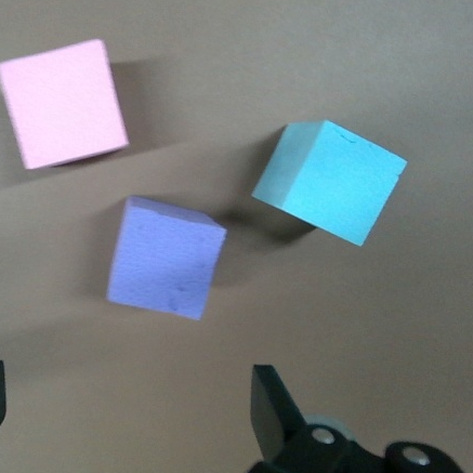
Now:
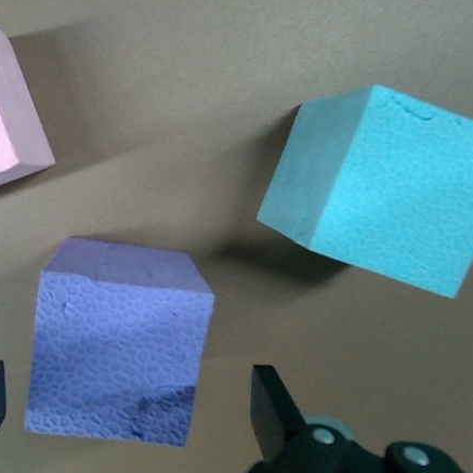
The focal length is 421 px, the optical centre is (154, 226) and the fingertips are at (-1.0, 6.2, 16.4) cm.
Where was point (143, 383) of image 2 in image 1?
[180, 278]
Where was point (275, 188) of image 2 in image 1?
[265, 176]
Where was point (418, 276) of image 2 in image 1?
[342, 231]
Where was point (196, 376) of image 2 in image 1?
[210, 280]
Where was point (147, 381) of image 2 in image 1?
[182, 277]
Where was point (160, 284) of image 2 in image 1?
[195, 221]
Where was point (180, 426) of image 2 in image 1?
[198, 306]
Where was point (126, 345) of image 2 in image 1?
[172, 254]
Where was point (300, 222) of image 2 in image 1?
[278, 195]
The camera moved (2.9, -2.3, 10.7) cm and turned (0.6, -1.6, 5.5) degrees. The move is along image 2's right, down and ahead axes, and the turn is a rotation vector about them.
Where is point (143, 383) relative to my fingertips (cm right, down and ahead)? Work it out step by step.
Match in image 1: (180, 278)
Lens distortion: small
With the camera's turn undone = (180, 278) rotated by (-0.6, 1.6, -5.5) degrees = (197, 279)
Shift in y = 279 − 383 = -104 px
Pixels from centre = 279 − 226 = 53 px
Depth = (focal length × move down − pixels from centre × move ahead) ÷ shift = (421 × (-2.3) − 53 × 10.7) ÷ (-104) = (-968.3 − 567.1) ÷ (-104) = -1535.4 ÷ (-104) = 14.8 cm
Right of the camera = (x − centre x) × depth ÷ focal length = (143 − 154) × 14.8 ÷ 421 = -0.4 cm
Down from the camera = (y − centre y) × depth ÷ focal length = (383 − 226) × 14.8 ÷ 421 = 5.5 cm
From the fingertips = (right, down, depth) − fingertips = (-0.4, 5.5, 14.8) − (-1.0, 6.2, 16.4) = (0.6, -0.7, -1.6) cm
Between the fingers? yes
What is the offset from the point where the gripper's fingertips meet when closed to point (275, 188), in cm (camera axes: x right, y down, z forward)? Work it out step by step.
Match in image 1: (265, 176)
Lens distortion: small
With the camera's turn undone = (265, 176) rotated by (-0.6, 1.6, -5.5) degrees = (272, 169)
Shift in y = 169 − 188 = -19 px
Pixels from centre = 169 − 226 = -57 px
Depth = (focal length × move down − pixels from centre × move ahead) ÷ shift = (421 × (-2.3) − (-57) × 10.7) ÷ (-19) = (-968.3 − (-609.9)) ÷ (-19) = -358.4 ÷ (-19) = 18.9 cm
Right of the camera = (x − centre x) × depth ÷ focal length = (275 − 154) × 18.9 ÷ 421 = 5.4 cm
Down from the camera = (y − centre y) × depth ÷ focal length = (188 − 226) × 18.9 ÷ 421 = -1.7 cm
From the fingertips = (right, down, depth) − fingertips = (5.4, -1.7, 18.9) − (-1.0, 6.2, 16.4) = (6.4, -7.9, 2.5) cm
Between the fingers? no
